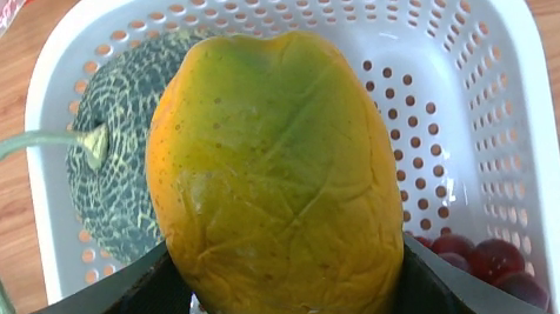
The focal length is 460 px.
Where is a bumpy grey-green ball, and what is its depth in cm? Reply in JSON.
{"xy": [119, 181], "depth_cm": 17.3}
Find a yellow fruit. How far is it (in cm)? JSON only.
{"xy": [278, 169], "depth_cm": 9.2}
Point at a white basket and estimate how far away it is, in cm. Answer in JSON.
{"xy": [478, 111], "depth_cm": 22.7}
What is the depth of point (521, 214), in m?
0.19
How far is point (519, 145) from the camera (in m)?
0.18
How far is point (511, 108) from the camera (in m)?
0.19
